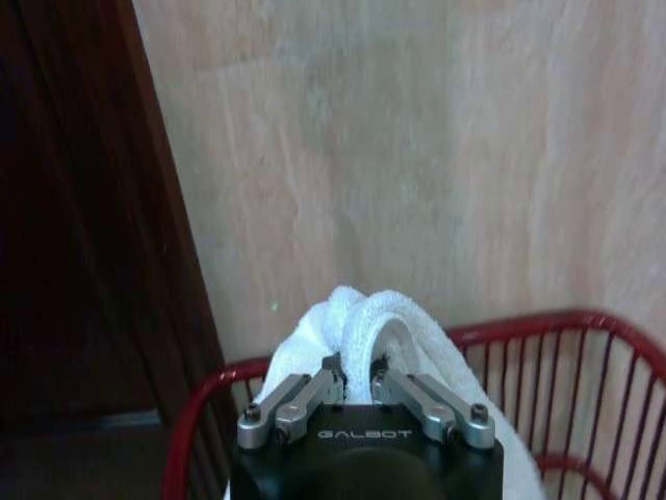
- distance from the towel at (416, 314) to point (507, 211) (cm)?
- 14.6 cm.
- Given the towel at (416, 314) and point (513, 79), return the one farther from the camera.
- Point (513, 79).
- Point (536, 345) and point (485, 292): distance (cm)?
- 6.6 cm.
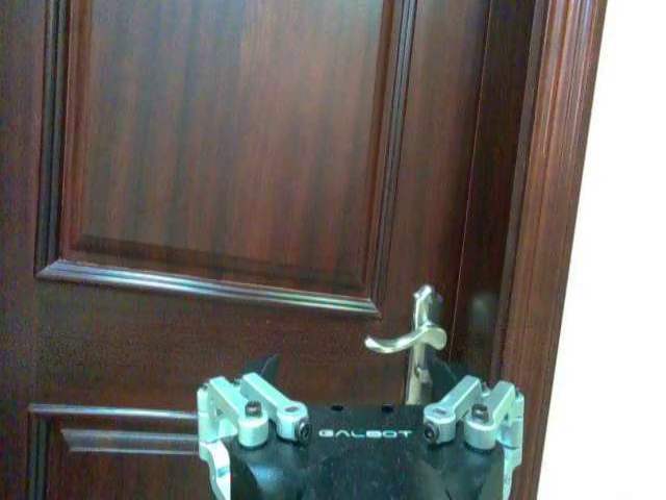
- distance from the silver lever handle at (414, 335) to point (548, 105) (cm)?
- 26.9 cm.
- Point (290, 93) and point (511, 339): distance (cm)?
- 36.9 cm.
